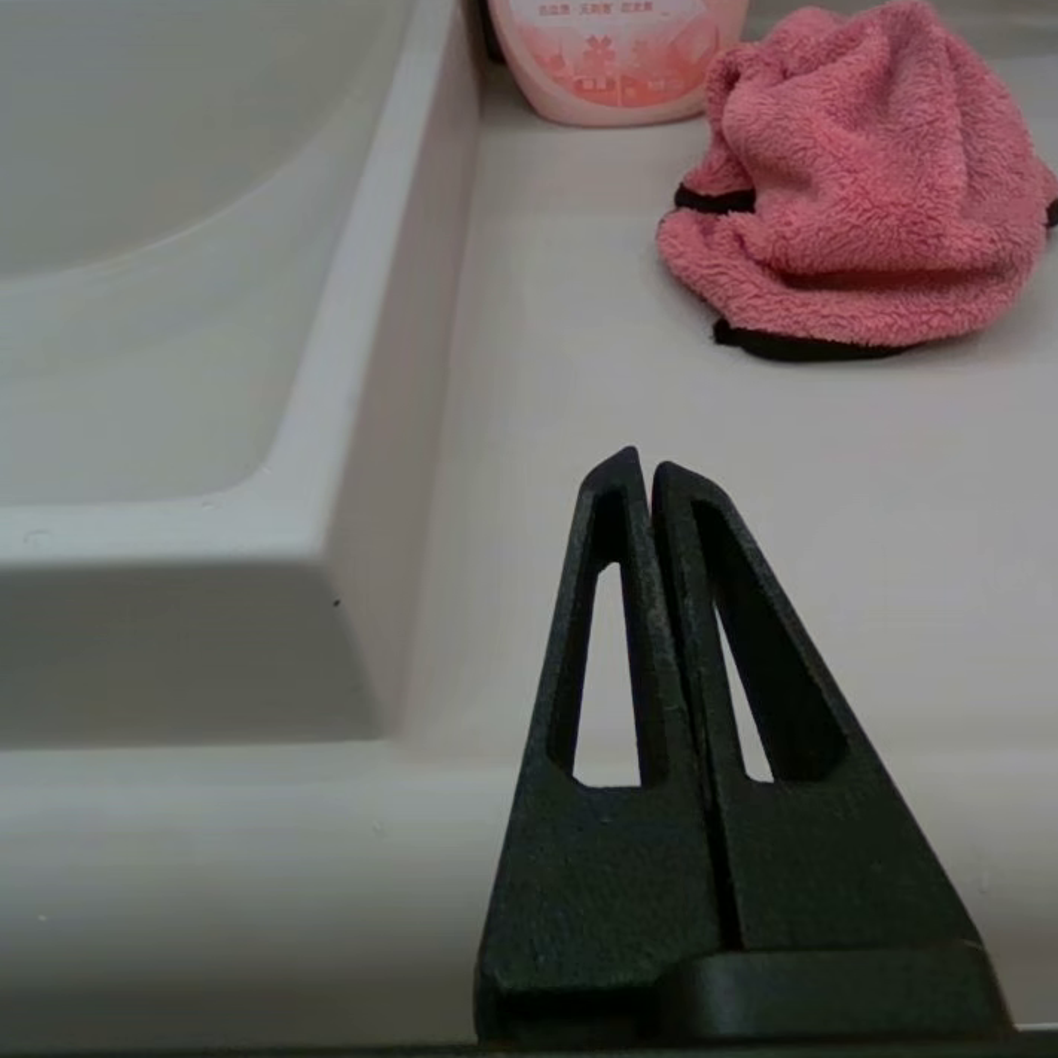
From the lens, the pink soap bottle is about 15.6 inches away.
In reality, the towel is 4.7 inches wide.
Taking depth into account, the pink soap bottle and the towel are 6.4 inches apart.
